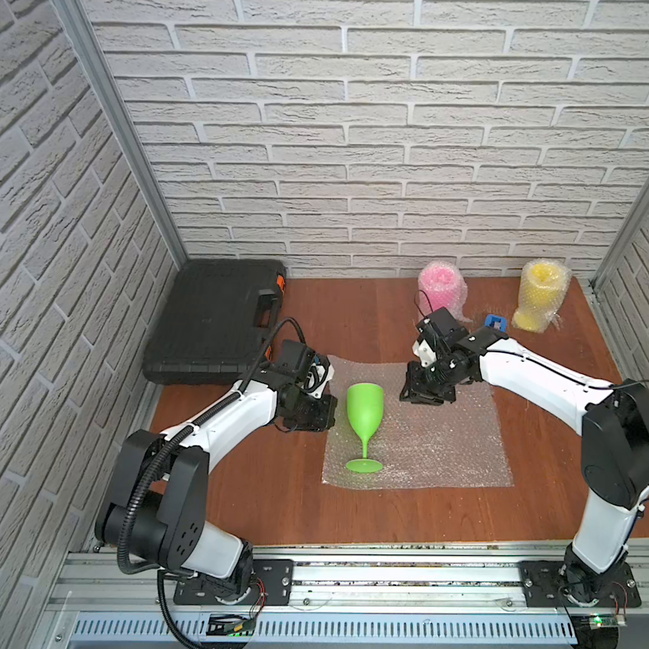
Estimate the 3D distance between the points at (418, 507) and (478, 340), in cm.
38.7
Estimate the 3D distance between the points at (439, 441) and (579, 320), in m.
0.535
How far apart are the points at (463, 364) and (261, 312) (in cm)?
62.4
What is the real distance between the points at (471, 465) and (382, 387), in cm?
24.4
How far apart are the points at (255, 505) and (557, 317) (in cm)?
83.4
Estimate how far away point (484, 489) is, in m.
0.866
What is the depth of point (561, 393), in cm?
53.8
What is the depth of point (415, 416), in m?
0.956
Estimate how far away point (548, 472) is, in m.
0.892
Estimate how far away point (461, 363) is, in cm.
66.0
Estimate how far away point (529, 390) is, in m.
0.580
